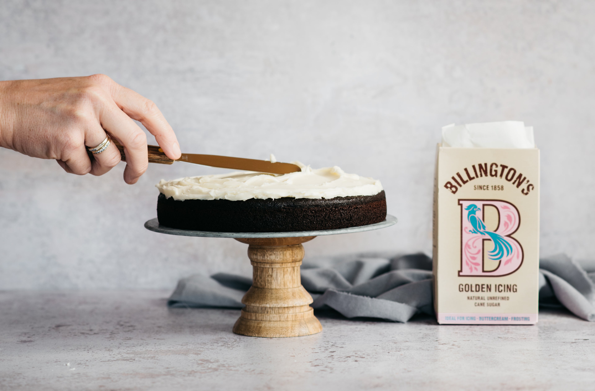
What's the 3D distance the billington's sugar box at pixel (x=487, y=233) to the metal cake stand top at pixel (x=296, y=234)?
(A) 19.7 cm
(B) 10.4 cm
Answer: (A) 19.7 cm
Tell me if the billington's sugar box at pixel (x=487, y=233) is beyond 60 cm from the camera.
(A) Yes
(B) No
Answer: (A) Yes
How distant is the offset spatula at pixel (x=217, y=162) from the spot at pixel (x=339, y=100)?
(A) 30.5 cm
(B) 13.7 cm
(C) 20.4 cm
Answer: (A) 30.5 cm
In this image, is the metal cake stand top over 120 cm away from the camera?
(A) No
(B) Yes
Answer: (A) No
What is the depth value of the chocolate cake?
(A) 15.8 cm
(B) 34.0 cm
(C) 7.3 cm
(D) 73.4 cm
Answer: (D) 73.4 cm
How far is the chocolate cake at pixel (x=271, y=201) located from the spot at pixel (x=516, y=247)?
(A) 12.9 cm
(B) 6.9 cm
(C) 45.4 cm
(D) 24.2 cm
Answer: (D) 24.2 cm
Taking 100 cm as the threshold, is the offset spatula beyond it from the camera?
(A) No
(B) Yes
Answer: (A) No
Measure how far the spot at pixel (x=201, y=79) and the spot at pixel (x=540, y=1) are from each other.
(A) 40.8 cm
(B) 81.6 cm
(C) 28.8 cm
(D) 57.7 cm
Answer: (A) 40.8 cm
